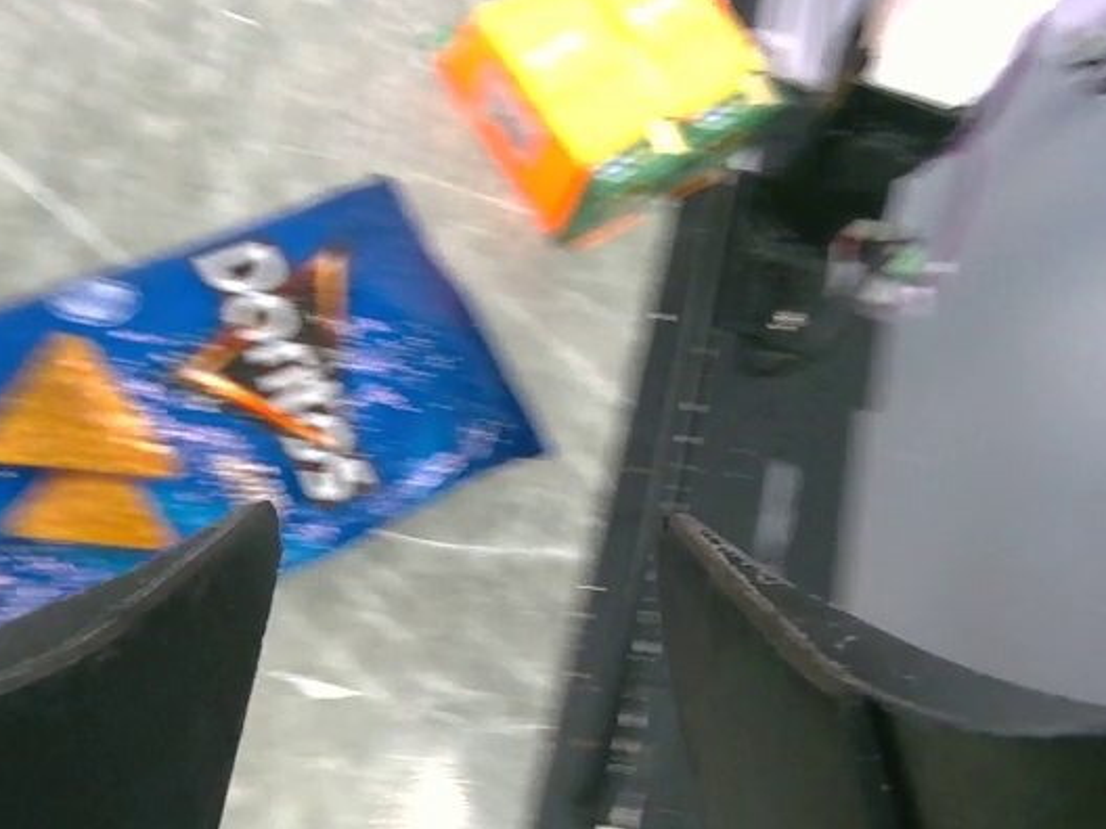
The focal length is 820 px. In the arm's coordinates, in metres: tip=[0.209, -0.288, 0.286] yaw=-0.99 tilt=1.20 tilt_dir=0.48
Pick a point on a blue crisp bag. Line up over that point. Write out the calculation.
Blue crisp bag: at (296, 363)
Going straight down, the gripper lands at: (346, 629)
Gap right in the picture ≈ -0.035 m
Gap up in the picture ≈ 0.120 m
Picture right, in the arm's axes = (cos(yaw), sin(yaw)) = (cos(-0.99), sin(-0.99)) = (0.549, -0.836)
Picture up, in the arm's axes = (-sin(yaw), cos(yaw)) = (0.836, 0.549)
Move = gap right × picture right + gap up × picture up = -0.035 × (0.549, -0.836) + 0.120 × (0.836, 0.549) = (0.081, 0.095) m
Target = tip + move = (0.209, -0.288) + (0.081, 0.095) = (0.290, -0.193) m
Length of the move = √(0.081² + 0.095²) = 0.125 m
Lined up before moving (within 0.02 m)? 0.125 ≥ 0.02, so no
